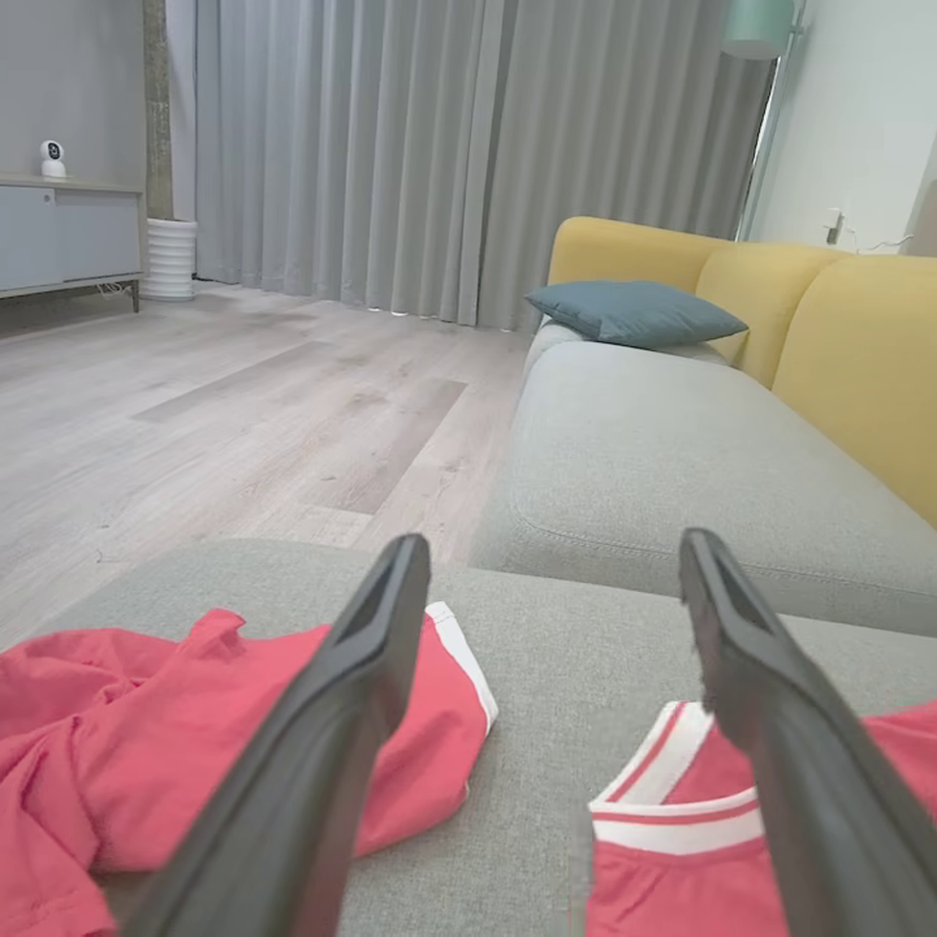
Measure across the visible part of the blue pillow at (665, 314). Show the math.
Physical size ~ 54.8 cm
Edge pixels: (541, 311), (735, 317)
Size in the image = sqrt((735 - 541)**2 + (317 - 311)**2) = 194 px
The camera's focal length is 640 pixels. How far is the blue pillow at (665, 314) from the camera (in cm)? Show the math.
Distance = focal length * physical size / size in the image = 640 * 54.8 / 194 = 180.8 cm
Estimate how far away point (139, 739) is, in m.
0.24
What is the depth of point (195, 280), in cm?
364.4
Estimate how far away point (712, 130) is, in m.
3.30
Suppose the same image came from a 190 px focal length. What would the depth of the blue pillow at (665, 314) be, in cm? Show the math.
Distance = focal length * physical size / size in the image = 190 * 54.8 / 194 = 53.7 cm
